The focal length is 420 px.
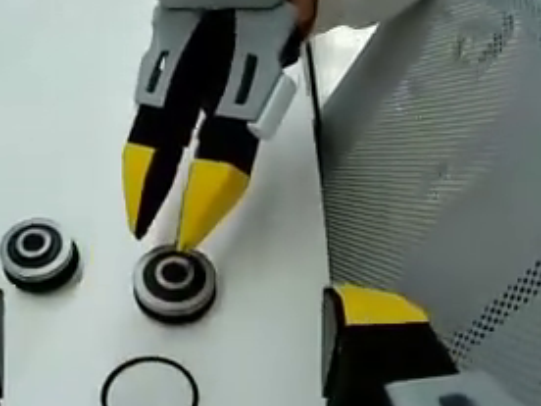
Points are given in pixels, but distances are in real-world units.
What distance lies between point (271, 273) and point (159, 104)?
0.378 feet

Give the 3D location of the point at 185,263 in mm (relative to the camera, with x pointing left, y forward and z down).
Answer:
(44, 215, 33)

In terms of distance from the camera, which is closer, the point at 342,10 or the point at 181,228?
the point at 181,228

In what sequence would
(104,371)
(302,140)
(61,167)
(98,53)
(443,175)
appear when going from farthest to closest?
(98,53), (302,140), (61,167), (443,175), (104,371)

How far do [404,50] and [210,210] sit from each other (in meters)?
0.20

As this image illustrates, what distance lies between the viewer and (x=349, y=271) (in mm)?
278

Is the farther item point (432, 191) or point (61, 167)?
point (61, 167)

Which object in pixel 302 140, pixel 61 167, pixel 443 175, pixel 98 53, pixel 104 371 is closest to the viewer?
pixel 104 371

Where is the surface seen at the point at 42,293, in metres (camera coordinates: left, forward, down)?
(0.122, 0.202, 0.056)

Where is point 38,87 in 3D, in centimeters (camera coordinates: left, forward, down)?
(21.7, 33.3, -10.3)

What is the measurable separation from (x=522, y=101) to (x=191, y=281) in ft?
0.66

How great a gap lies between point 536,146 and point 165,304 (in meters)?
0.20

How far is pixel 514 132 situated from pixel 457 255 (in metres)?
0.07

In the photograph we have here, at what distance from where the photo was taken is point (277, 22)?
0.20 metres

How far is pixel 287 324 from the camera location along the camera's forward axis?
220 mm

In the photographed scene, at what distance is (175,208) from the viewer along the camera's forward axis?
0.26 metres

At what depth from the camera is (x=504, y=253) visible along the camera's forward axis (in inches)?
7.33

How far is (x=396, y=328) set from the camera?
3.88 inches

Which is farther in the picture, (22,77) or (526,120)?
(22,77)

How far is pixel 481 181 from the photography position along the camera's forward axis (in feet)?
0.70

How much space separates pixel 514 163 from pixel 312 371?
14.7cm

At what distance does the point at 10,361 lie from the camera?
17.1 centimetres

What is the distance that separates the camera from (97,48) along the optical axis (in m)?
0.40
